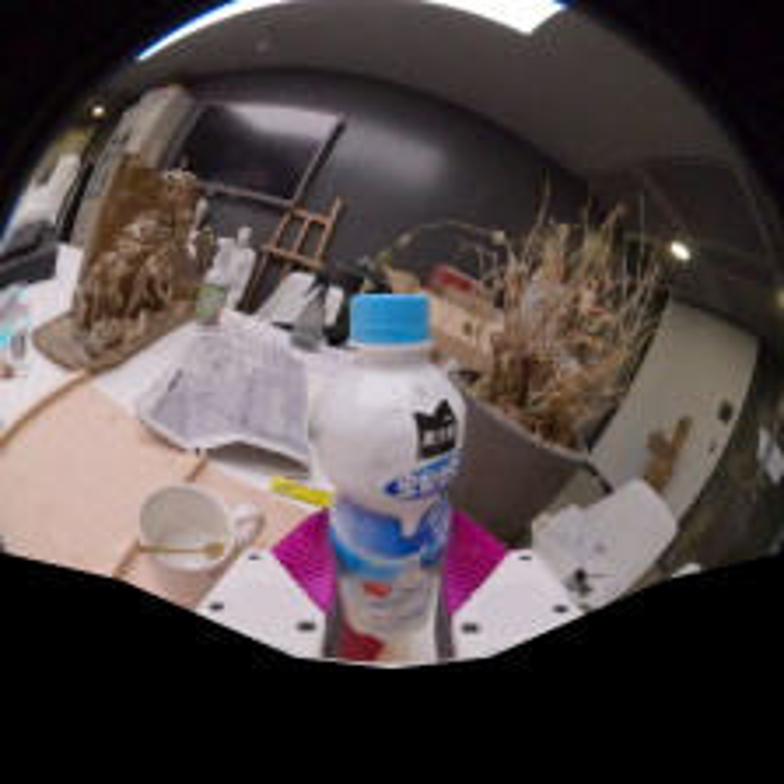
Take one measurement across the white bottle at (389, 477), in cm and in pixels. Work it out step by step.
Real size ≈ 4.1 cm
Opposite edges: (327, 477), (453, 477)
Size in the image = 453 − 327 = 126 px
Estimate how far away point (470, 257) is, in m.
2.167
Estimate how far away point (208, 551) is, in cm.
21.7
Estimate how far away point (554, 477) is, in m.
0.300
